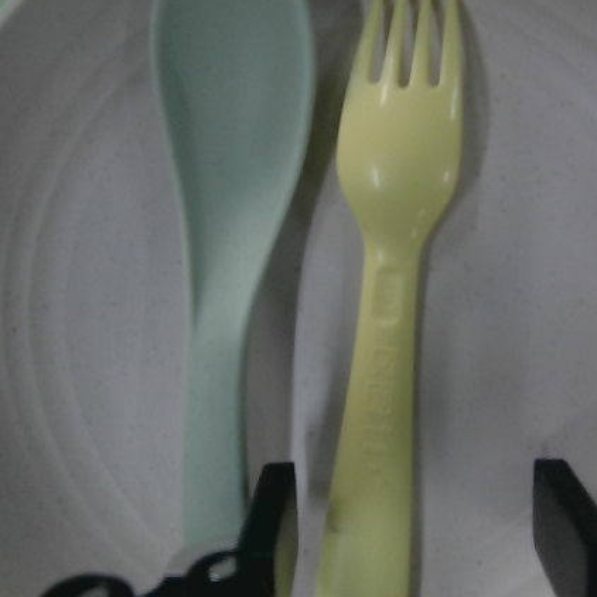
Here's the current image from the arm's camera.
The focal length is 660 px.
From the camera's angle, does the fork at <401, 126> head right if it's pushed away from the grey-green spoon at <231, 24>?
yes
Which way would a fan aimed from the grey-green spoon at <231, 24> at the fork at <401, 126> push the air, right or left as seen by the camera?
right
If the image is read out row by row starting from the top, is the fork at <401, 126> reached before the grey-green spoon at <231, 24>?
no
